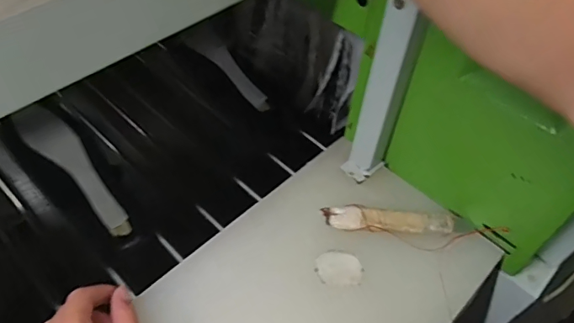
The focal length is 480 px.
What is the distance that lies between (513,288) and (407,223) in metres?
0.147

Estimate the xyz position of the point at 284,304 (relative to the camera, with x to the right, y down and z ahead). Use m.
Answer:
(-0.002, 0.141, 0.470)

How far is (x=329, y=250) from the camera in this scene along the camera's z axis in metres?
0.515

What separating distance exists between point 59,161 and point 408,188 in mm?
419

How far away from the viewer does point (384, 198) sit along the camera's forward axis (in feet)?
1.864

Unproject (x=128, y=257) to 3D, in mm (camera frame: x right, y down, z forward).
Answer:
(-181, 110, 545)

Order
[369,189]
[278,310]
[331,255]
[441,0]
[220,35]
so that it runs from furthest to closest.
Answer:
[220,35], [369,189], [331,255], [278,310], [441,0]

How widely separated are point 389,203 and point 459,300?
0.130 m

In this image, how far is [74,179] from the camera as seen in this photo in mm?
561

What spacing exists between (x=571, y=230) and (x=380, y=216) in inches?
8.29

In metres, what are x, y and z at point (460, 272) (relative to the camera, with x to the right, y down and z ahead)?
(0.183, 0.117, 0.501)

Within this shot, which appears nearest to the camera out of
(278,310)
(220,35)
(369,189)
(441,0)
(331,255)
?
(441,0)

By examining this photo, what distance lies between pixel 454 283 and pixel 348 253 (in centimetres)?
11.3

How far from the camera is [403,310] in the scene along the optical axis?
482mm

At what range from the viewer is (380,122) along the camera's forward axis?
52.9cm

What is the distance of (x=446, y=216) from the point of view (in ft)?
1.771

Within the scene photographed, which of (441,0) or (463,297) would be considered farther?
(463,297)

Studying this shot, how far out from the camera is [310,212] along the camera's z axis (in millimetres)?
538

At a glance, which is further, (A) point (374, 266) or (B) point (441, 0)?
(A) point (374, 266)

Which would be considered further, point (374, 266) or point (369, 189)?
point (369, 189)

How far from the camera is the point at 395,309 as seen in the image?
48.2 cm

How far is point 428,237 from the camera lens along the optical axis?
52.7cm

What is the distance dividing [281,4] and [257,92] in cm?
13.5
